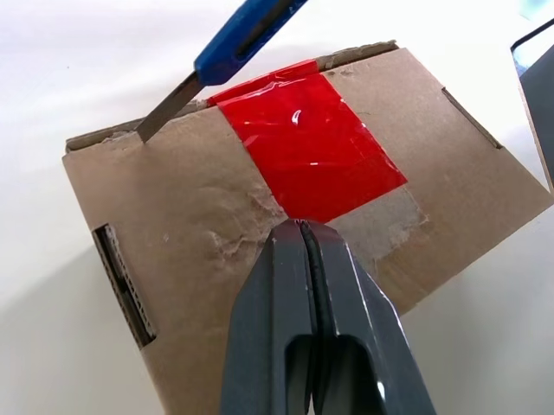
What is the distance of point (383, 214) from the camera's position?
4.72 inches

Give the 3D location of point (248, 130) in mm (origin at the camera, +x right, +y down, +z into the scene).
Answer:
(-11, -29, 128)

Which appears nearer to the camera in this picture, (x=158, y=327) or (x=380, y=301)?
(x=380, y=301)

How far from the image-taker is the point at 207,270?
3.89 inches

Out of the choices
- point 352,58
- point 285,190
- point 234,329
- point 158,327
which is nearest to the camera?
point 234,329

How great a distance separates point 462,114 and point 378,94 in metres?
0.039

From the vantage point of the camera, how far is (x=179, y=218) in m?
0.105

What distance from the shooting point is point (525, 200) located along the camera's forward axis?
130 mm

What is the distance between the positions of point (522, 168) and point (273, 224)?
10.7cm

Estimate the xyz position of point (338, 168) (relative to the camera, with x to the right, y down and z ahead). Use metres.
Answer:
(0.022, -0.015, 0.125)

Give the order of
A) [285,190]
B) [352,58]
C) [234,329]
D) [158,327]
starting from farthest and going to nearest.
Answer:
[352,58] → [285,190] → [158,327] → [234,329]

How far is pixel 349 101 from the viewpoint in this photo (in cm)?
14.3

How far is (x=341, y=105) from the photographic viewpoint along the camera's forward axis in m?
0.142

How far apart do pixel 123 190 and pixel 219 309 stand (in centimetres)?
4.9

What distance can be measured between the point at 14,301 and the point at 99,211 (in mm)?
76

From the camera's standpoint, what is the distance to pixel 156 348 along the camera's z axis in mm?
88

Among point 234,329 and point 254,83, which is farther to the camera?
point 254,83

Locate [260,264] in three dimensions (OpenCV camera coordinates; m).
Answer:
(-0.003, 0.012, 0.074)

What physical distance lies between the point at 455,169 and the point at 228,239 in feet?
0.308

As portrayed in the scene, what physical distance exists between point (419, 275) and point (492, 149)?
71mm

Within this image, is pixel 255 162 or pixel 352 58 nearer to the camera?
pixel 255 162

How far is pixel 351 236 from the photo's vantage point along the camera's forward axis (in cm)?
11.5

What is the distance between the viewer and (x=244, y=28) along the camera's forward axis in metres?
0.094
